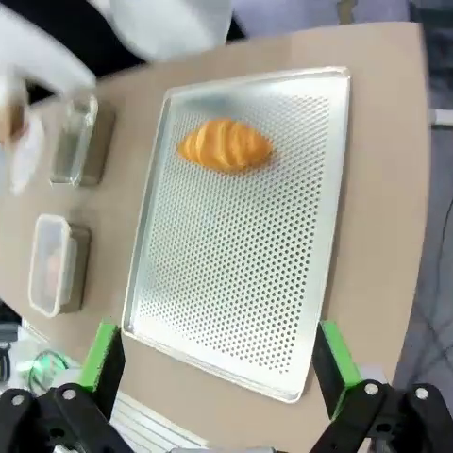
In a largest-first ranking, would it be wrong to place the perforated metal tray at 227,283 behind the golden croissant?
yes

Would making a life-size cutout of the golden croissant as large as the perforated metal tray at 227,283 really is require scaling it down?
no

